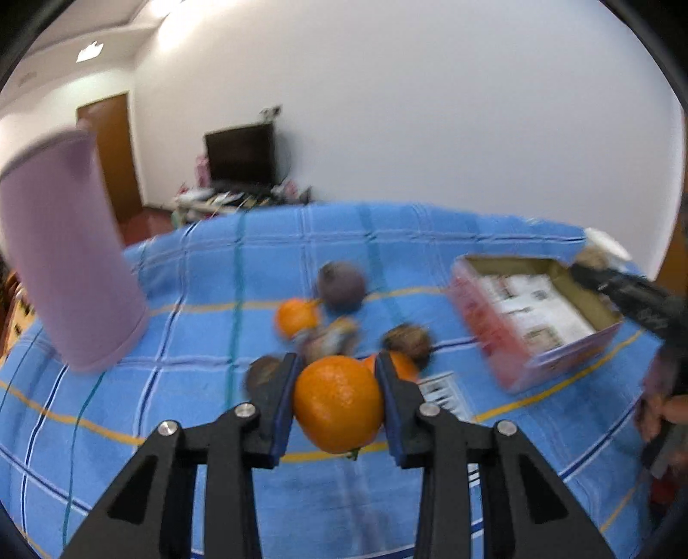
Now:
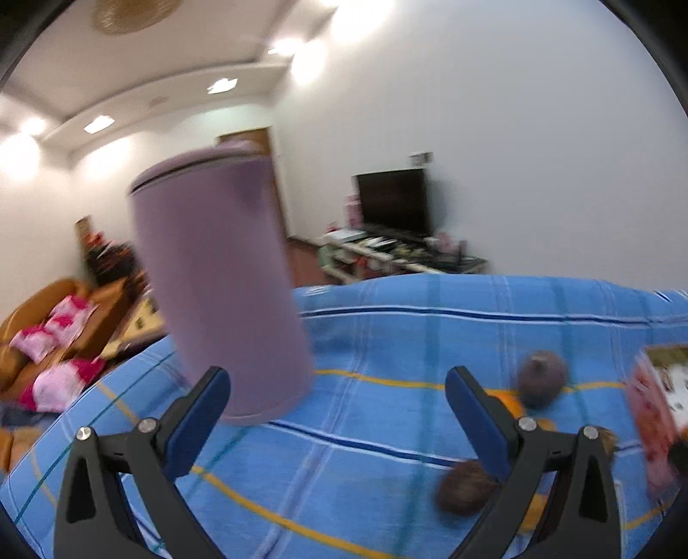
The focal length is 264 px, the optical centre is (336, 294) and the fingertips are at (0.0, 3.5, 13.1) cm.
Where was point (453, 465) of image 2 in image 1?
[256, 361]
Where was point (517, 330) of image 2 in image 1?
[318, 250]
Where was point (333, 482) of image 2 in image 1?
[164, 396]
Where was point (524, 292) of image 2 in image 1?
[328, 218]
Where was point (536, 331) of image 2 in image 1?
[339, 249]
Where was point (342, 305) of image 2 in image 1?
[164, 250]
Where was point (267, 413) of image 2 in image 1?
[113, 355]
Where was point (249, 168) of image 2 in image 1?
[79, 146]
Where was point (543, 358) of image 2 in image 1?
[334, 266]
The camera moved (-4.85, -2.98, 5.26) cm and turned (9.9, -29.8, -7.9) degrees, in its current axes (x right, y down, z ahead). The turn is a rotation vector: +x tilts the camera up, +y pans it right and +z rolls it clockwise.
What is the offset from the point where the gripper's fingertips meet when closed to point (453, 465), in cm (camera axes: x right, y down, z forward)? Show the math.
Same point in image 1: (256, 361)
Lens distortion: too large to triangulate
Depth ≈ 14.5 cm
Right of the camera ≈ 8.3 cm
Down from the camera ≈ 12.2 cm
From the fingertips = (right, down, depth) − fingertips = (8.3, 12.2, 14.5) − (0.0, 3.5, 13.1) = (8.3, 8.7, 1.4) cm
Between the fingers? no
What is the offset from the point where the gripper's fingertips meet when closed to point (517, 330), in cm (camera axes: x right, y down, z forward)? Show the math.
Same point in image 1: (318, 250)
Lens distortion: too large to triangulate
Depth ≈ 22.3 cm
Right of the camera ≈ 18.6 cm
Down from the camera ≈ 3.8 cm
From the fingertips = (right, down, depth) − fingertips = (18.6, 3.8, 22.3) − (0.0, 3.5, 13.1) = (18.6, 0.3, 9.2) cm
Between the fingers? no
